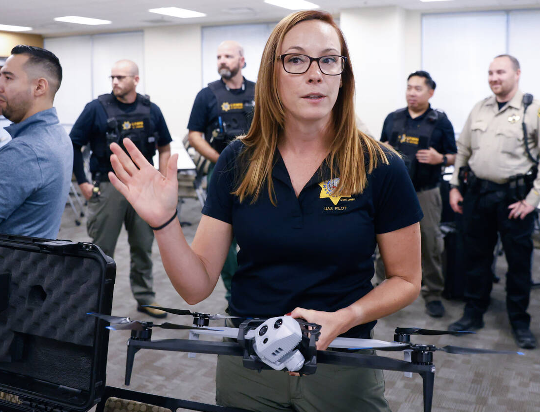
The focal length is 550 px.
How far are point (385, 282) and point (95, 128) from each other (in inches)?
110

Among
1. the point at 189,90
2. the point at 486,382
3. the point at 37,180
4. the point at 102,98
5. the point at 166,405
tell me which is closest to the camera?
the point at 166,405

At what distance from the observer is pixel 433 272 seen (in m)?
3.73

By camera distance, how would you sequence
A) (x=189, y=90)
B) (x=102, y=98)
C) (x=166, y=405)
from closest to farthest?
(x=166, y=405) → (x=102, y=98) → (x=189, y=90)

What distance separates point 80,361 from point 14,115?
1196 millimetres

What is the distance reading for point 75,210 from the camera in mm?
6892

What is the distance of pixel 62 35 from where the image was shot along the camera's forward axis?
14.0 metres

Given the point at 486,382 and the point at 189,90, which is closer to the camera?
the point at 486,382

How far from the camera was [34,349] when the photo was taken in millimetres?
1180

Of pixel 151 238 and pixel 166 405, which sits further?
pixel 151 238

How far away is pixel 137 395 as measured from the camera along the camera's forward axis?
42.4 inches

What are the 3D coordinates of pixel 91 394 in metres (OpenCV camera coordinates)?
(-0.35, 0.36, 1.08)

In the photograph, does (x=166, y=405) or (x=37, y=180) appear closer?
(x=166, y=405)

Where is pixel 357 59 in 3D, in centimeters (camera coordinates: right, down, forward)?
(155, -259, 972)

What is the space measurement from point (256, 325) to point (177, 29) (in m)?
11.8

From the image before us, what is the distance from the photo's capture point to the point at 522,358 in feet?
9.89

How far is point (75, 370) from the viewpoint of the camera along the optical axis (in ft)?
3.68

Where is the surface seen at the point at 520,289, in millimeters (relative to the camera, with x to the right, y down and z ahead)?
(1481, 496, 3240)

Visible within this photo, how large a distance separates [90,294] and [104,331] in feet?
0.26

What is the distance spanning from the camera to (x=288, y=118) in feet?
3.87

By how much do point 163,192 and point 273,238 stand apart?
9.0 inches

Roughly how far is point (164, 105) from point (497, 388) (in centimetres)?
1060

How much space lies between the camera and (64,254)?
3.69ft
